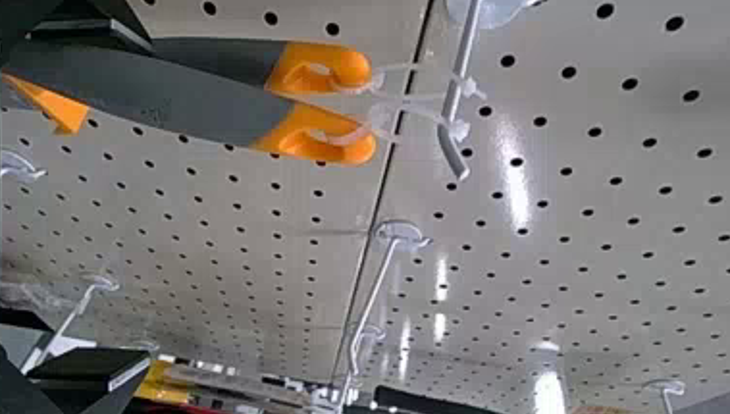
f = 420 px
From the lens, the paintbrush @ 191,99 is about 11.5 cm away.
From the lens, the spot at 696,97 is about 19.8 cm away.
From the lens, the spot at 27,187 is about 31.2 cm away.
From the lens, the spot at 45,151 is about 27.7 cm away.
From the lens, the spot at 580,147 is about 22.7 cm away.
